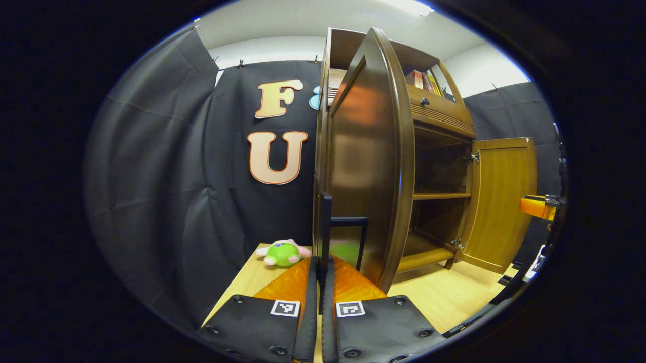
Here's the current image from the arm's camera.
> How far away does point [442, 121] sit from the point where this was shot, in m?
approx. 0.122 m
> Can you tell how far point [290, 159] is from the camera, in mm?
approx. 292 mm
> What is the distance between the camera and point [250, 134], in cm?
approx. 28.2 cm
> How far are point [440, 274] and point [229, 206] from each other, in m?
approx. 0.387 m
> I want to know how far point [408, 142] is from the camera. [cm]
approx. 8.0 cm
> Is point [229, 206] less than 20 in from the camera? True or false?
true
